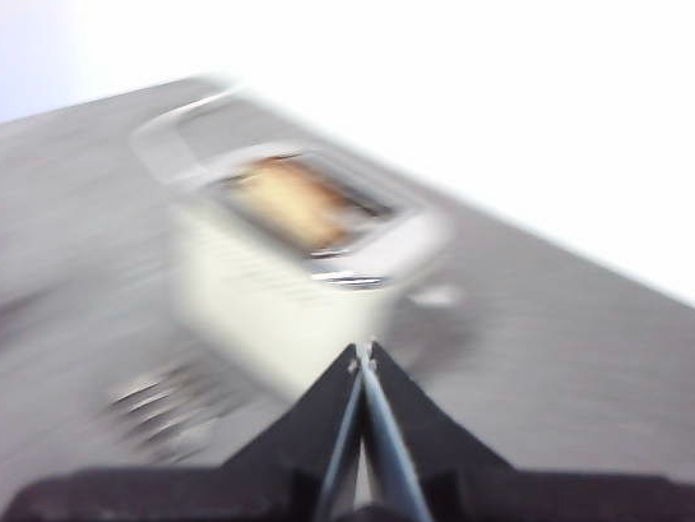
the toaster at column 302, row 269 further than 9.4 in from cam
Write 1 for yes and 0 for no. 1
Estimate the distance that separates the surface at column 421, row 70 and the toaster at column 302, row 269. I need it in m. 0.541 m
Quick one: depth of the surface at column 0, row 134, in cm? 91.8 cm
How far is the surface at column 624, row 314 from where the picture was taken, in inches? 28.7 in
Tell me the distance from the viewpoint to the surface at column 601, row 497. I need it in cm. 5.5 cm
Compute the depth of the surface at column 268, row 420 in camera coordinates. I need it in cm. 56.2 cm
